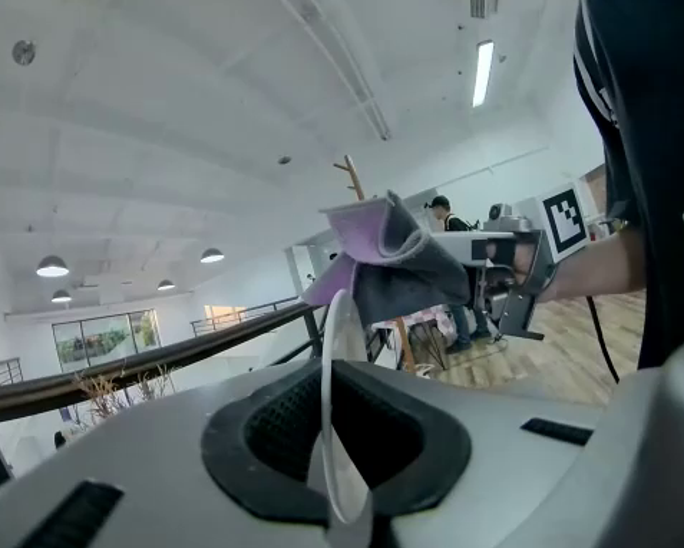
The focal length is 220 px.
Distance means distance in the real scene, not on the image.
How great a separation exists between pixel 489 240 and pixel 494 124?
478.8 centimetres

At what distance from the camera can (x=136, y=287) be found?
508.6cm

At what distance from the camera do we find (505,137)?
3042 mm

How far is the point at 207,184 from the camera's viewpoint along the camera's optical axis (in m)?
3.730

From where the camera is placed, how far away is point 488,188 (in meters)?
3.368

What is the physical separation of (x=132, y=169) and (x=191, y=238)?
3087 millimetres

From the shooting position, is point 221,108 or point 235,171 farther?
point 235,171

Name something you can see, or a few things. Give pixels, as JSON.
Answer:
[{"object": "plate", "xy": [339, 333]}]

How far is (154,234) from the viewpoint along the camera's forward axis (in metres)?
4.286

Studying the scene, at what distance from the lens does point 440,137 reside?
11.239 feet

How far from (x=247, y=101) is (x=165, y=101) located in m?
1.080

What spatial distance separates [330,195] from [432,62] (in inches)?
117.11

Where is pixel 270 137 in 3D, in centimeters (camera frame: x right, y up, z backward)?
(-118.2, 228.6, -309.3)

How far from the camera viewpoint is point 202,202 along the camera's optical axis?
4.251m

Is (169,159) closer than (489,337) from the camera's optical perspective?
No

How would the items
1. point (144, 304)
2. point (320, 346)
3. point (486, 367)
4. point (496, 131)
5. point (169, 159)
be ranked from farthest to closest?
point (144, 304), point (496, 131), point (169, 159), point (486, 367), point (320, 346)

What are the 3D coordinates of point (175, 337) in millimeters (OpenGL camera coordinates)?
(-5435, -2234, -5970)

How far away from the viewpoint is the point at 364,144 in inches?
152.51
